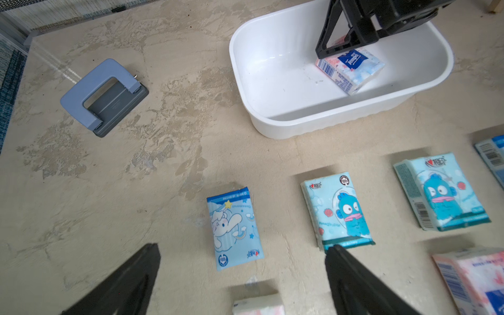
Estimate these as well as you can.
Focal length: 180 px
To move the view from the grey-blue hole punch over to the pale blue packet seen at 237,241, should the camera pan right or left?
right
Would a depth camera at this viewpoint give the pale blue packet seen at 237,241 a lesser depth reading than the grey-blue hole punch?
yes
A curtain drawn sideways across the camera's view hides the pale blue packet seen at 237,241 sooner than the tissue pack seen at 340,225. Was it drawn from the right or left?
left
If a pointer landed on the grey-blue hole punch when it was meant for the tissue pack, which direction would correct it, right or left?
right
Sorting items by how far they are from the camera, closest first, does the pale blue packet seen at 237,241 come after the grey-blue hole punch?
no
